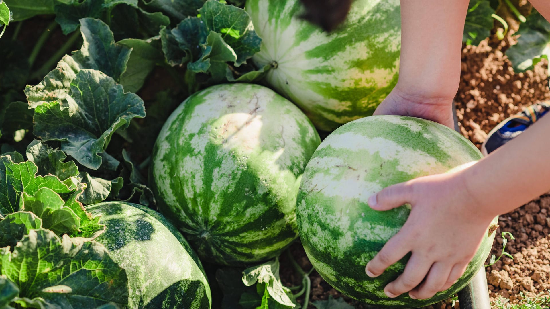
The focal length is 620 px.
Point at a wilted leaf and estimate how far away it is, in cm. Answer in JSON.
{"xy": [82, 59], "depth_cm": 76.9}
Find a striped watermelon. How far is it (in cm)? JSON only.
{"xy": [349, 193], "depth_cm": 62.0}
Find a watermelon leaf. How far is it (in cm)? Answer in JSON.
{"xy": [88, 116], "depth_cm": 74.5}
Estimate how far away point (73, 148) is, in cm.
71.4
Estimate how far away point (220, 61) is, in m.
0.811
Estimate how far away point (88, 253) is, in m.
0.590
